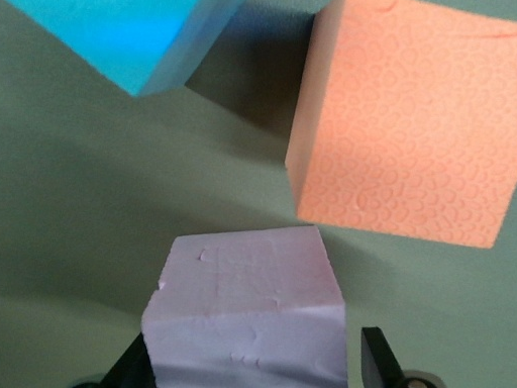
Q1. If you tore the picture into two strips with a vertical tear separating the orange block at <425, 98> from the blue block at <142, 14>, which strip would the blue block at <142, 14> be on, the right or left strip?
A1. left

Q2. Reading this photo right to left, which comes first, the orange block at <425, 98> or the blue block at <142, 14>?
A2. the orange block

